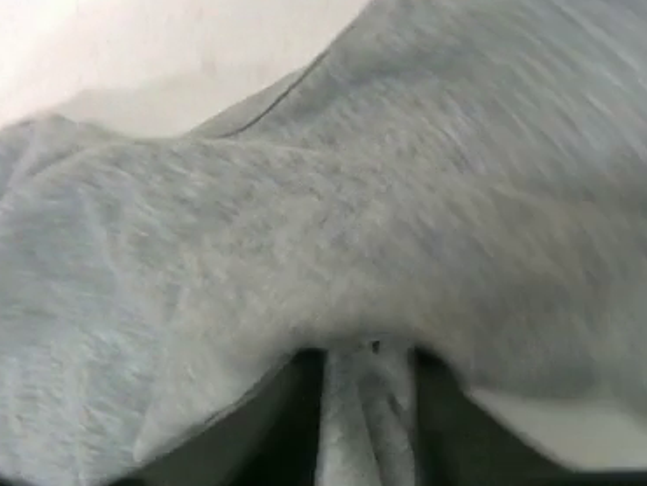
<question>How far is the point at [322, 175] from me, looking through this camera? I need it in metres. Leave out the unit.</question>
<answer>0.192</answer>
<question>How far into the scene is the point at [83, 4], counting from the camera? I need it in metres. Leave out the unit.</question>
<answer>0.234</answer>
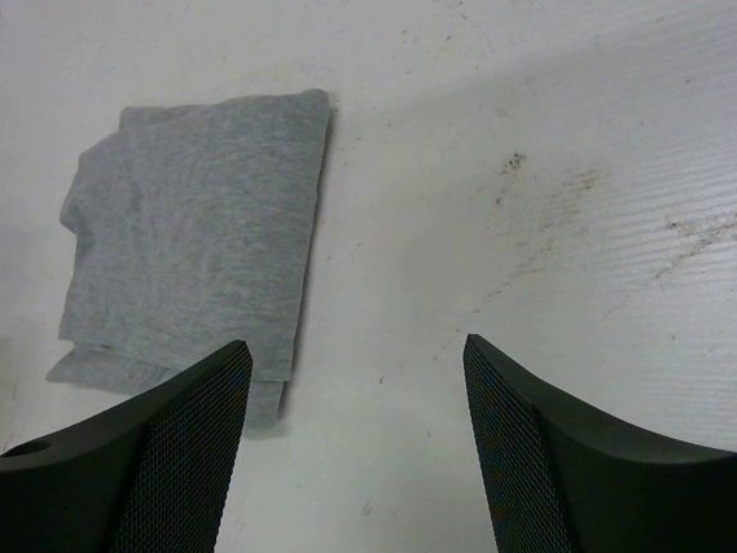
<question>How far is the point at [643, 272] from me, looking through this camera? I need it in metres. Leave out the unit.</question>
<answer>0.188</answer>
<question>How far into the scene is the point at [404, 183], counting from the camera? I need it in metres. Leave out the unit.</question>
<answer>0.249</answer>
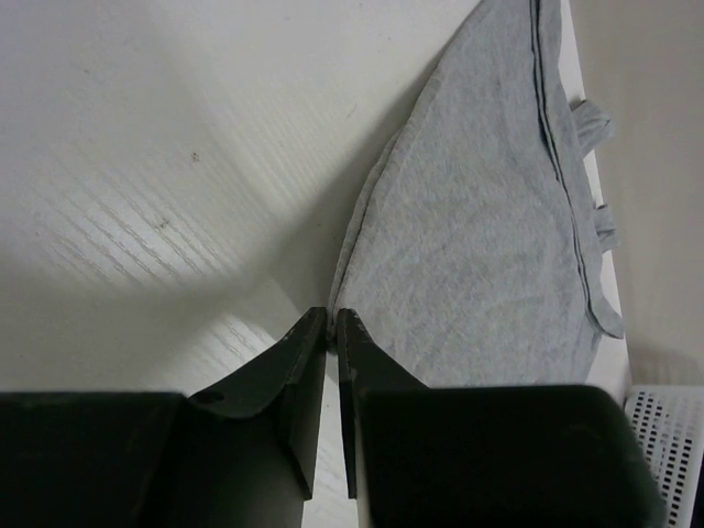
<question>How far is the point at [354, 34] from me, looking through this camera? I need it in metres. Leave out the unit.</question>
<answer>0.186</answer>
<question>How far into the scene is the point at [672, 132], counting from the camera? I need it in metres. Leave out the unit.</question>
<answer>0.412</answer>
